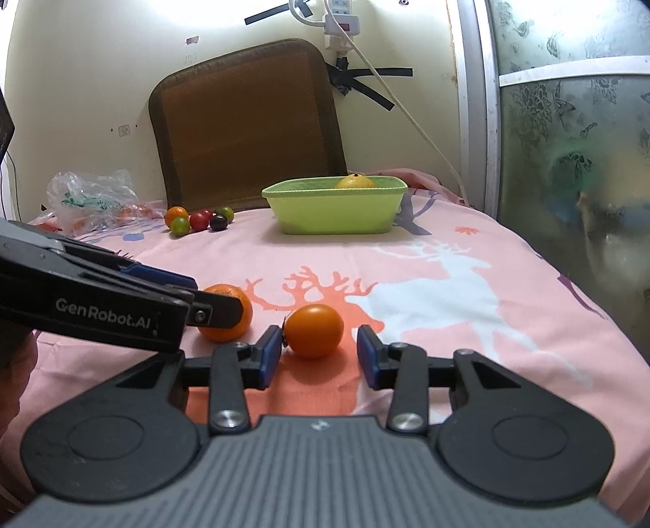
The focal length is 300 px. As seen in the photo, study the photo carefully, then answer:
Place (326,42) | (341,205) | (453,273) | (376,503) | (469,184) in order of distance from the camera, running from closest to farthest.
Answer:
(376,503), (453,273), (341,205), (326,42), (469,184)

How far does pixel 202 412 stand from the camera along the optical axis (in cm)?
11.9

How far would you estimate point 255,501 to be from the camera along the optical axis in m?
0.036

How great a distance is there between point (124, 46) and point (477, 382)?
83.8cm

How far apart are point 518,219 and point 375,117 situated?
0.341 m

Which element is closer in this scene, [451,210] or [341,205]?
[341,205]

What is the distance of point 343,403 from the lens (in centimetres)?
13.2

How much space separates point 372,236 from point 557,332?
21.9cm

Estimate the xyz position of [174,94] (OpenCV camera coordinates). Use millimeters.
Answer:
(-299, -348, 516)

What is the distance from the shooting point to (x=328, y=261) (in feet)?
0.896

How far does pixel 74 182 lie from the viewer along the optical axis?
467mm

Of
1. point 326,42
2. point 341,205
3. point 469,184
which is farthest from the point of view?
point 469,184

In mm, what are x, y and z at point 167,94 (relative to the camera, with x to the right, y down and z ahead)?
(-317, -351, 516)

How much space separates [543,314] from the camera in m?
0.166

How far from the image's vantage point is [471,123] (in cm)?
50.8

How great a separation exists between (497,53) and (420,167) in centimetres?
30.5

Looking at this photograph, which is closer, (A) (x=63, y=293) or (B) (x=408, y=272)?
(A) (x=63, y=293)

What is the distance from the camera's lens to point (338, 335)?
0.142m

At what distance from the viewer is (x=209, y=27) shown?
47.3cm

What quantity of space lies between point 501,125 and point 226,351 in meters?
0.609

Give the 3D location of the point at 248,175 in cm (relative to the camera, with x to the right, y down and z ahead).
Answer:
(-13.6, -16.8, 57.7)

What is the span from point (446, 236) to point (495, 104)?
361mm

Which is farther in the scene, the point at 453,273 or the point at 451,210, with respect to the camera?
the point at 451,210
